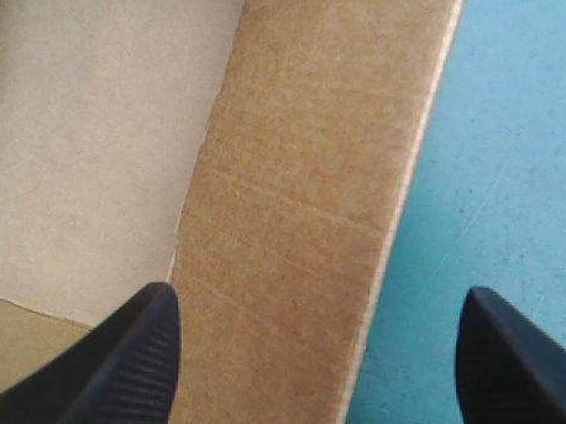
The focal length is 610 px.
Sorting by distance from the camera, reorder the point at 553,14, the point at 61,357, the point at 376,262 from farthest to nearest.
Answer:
the point at 553,14
the point at 376,262
the point at 61,357

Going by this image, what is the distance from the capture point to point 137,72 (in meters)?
0.282

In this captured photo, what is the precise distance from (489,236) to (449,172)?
0.033 m

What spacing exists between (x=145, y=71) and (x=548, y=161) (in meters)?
0.184

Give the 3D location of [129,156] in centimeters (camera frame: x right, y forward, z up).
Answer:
(-7.1, 28.4, 2.6)

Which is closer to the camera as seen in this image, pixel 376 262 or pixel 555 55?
pixel 376 262

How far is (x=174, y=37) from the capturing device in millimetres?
278

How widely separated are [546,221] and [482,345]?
0.570ft

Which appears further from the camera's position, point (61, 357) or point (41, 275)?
point (41, 275)

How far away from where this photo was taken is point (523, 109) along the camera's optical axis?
0.259m

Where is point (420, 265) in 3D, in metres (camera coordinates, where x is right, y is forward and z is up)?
(0.061, 0.269, -0.023)

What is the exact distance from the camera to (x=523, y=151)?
10.24 inches

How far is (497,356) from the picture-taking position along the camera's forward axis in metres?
0.100

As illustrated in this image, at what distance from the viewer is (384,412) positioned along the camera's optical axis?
0.274 meters

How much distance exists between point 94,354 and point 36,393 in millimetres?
11

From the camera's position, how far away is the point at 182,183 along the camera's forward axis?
281 mm

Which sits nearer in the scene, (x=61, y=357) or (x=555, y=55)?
(x=61, y=357)

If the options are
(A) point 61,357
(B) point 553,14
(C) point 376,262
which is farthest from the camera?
(B) point 553,14

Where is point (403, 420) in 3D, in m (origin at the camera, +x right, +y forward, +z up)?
(0.053, 0.273, -0.091)

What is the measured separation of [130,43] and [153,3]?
0.071 feet

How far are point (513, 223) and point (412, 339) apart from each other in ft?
0.221

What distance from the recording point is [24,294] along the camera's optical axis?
294 millimetres

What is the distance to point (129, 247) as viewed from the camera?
0.939 feet
